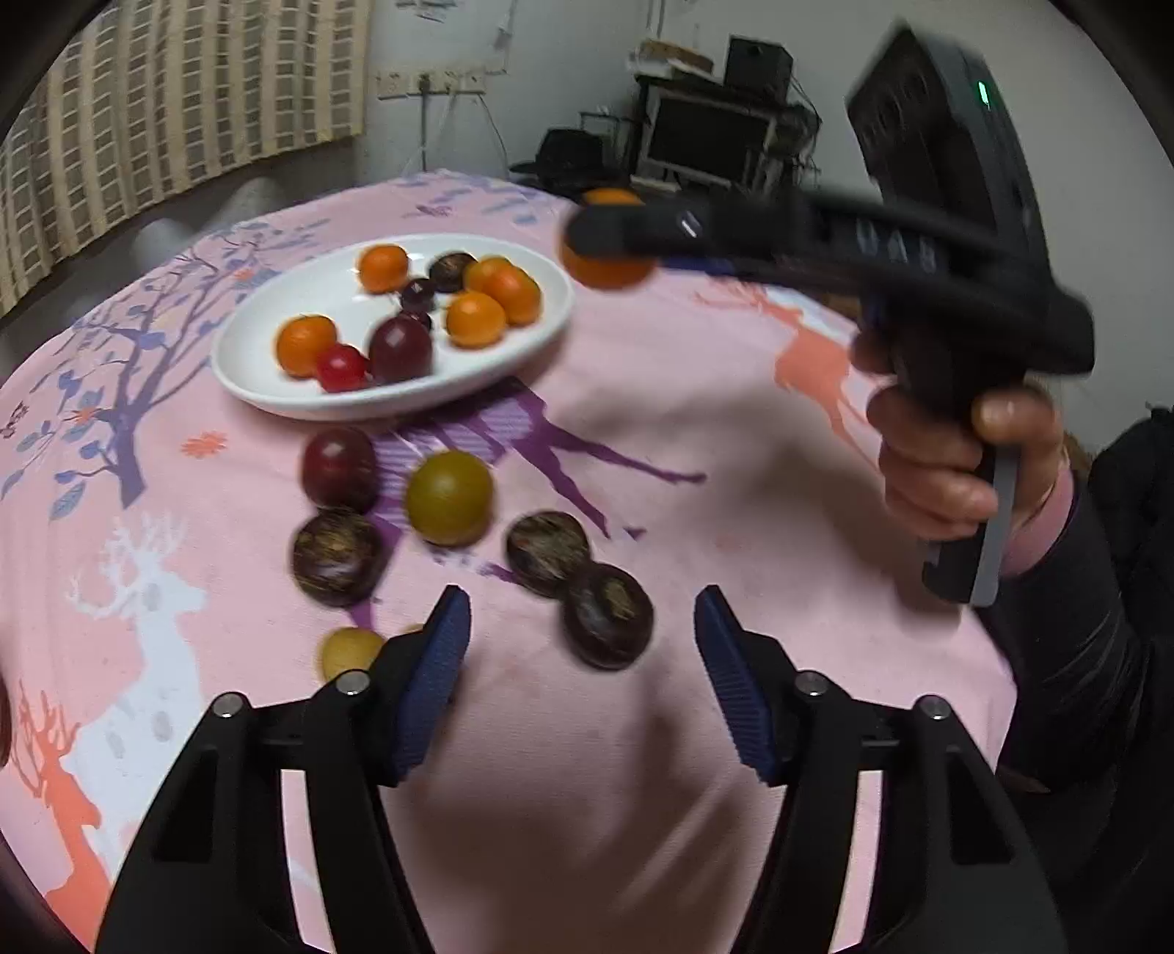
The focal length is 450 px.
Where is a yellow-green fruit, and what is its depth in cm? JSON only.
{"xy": [447, 495], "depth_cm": 16.7}
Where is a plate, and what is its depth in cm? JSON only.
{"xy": [249, 335], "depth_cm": 24.9}
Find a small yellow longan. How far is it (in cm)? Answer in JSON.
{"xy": [348, 649], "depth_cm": 12.8}
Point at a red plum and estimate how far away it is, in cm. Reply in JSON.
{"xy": [338, 466], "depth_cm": 17.1}
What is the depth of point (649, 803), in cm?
12.2
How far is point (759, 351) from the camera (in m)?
0.318
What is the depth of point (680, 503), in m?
0.213
